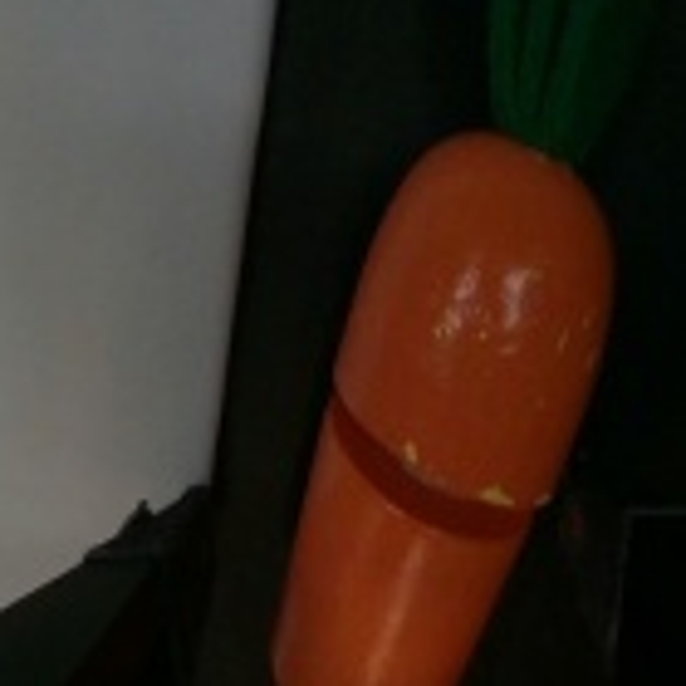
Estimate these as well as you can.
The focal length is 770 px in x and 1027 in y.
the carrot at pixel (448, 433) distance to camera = 4.7 in
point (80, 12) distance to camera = 4.8 in
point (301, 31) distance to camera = 5.1 in
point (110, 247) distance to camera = 5.2 in
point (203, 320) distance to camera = 5.3 in
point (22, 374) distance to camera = 5.4 in
